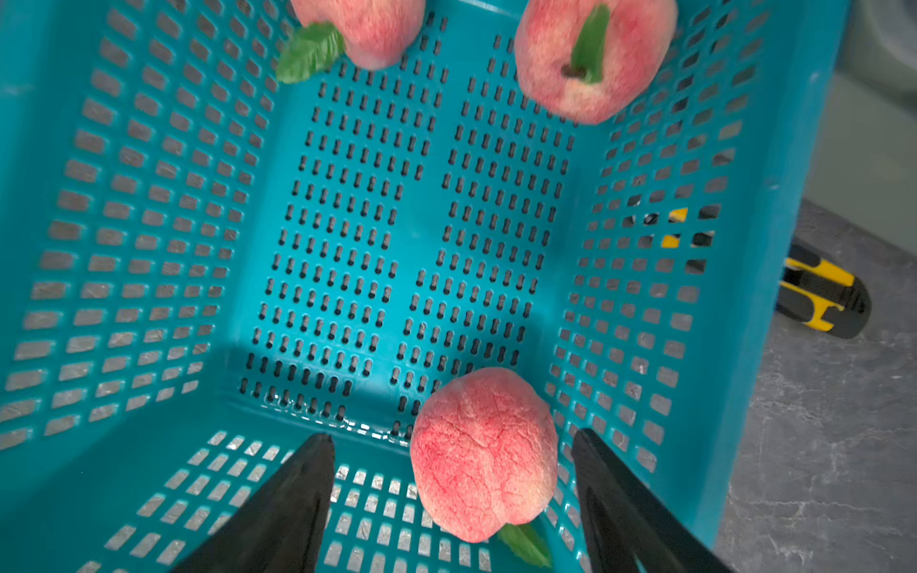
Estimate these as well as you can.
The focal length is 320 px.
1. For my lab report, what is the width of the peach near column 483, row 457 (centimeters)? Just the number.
7.2
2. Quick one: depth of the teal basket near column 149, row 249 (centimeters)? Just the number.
14.8
